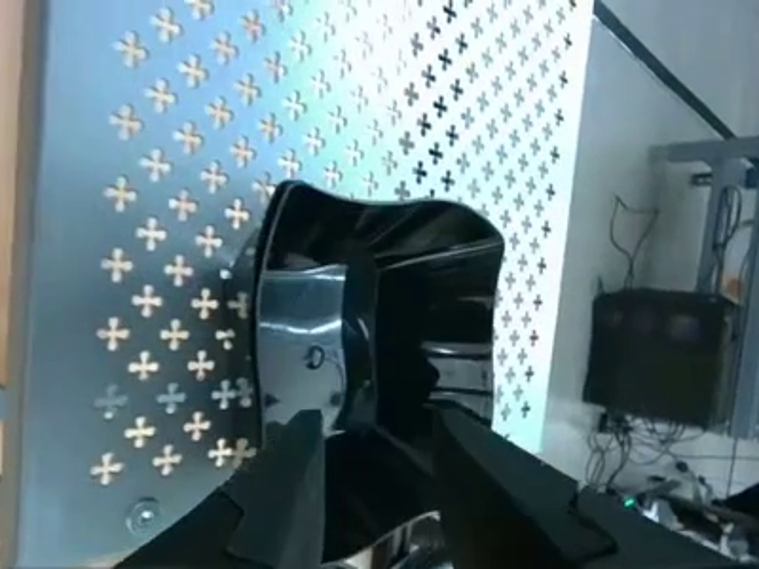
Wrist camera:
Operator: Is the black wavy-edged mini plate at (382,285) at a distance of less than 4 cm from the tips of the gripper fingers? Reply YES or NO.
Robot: NO.
